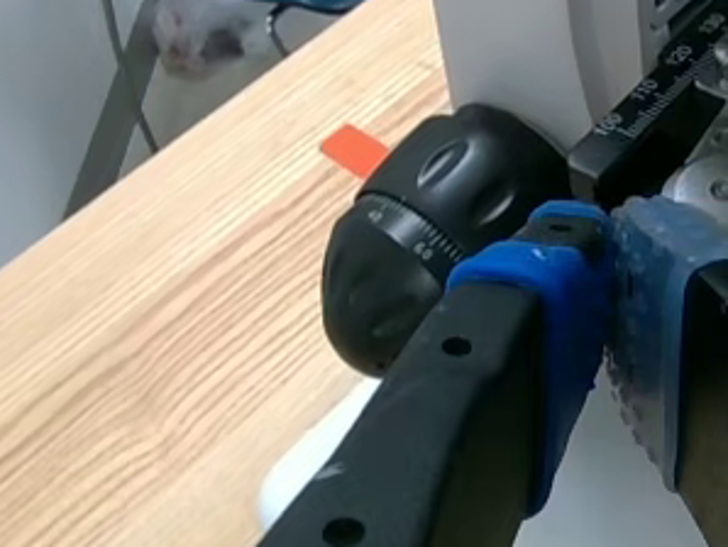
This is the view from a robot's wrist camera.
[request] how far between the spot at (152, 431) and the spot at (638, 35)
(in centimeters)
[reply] 25.9 cm
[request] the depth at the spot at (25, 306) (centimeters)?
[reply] 43.4 cm
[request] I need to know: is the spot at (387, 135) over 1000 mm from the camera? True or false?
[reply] False
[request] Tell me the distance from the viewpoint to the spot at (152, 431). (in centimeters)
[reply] 37.4 cm
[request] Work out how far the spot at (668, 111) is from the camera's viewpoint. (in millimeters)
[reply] 148 mm
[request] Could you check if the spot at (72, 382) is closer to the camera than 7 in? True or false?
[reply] False
